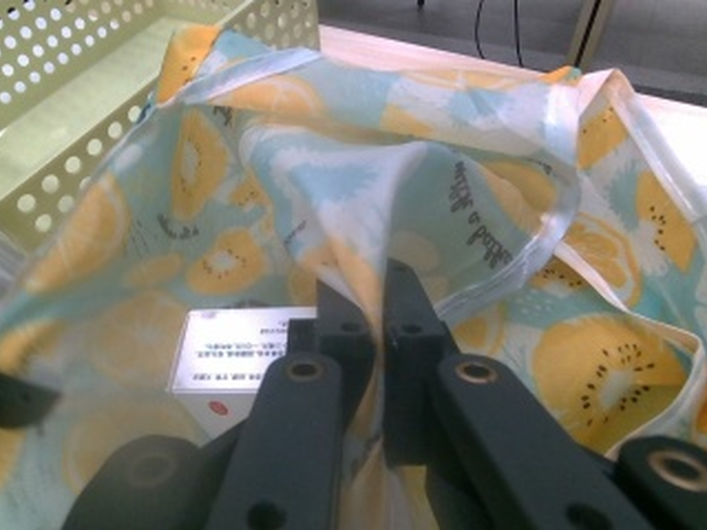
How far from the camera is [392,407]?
0.263ft

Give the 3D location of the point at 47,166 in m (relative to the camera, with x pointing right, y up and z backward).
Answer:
(-0.149, 0.048, -0.222)

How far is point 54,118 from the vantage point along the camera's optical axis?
37.7 centimetres

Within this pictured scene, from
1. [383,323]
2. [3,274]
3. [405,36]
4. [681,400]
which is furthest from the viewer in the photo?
[405,36]

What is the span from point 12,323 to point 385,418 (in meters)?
0.15

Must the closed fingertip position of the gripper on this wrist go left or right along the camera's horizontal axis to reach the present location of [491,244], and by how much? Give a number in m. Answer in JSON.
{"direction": "right", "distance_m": 0.040}

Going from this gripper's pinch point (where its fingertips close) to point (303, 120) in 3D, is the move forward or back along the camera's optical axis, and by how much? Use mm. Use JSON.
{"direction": "forward", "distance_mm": 38}

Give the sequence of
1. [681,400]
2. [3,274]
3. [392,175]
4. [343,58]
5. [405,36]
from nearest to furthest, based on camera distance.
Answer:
[392,175], [681,400], [3,274], [343,58], [405,36]

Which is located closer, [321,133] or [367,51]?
[321,133]

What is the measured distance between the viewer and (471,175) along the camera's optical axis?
0.424 ft

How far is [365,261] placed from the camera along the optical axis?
9.5cm

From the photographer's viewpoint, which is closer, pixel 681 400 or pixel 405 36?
pixel 681 400

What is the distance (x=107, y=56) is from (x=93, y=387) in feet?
1.19

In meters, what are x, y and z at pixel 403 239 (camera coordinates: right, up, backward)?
(0.013, 0.007, -0.130)

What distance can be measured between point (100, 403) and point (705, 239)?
24.0 centimetres

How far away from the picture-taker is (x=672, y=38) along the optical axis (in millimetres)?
1432

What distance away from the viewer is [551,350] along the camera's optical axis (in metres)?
0.19

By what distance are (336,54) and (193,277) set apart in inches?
11.80

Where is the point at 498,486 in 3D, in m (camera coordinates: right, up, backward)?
(0.015, -0.024, -0.053)

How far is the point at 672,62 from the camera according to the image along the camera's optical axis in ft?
4.50

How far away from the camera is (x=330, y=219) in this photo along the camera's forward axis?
0.10m

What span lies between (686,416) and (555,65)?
57.51 inches

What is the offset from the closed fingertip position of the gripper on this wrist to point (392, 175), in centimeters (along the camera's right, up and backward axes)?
(0.8, 2.7, 0.2)

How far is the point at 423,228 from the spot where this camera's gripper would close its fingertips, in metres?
0.03

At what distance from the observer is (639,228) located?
0.20m

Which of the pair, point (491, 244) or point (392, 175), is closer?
point (392, 175)

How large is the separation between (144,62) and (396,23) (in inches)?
56.38
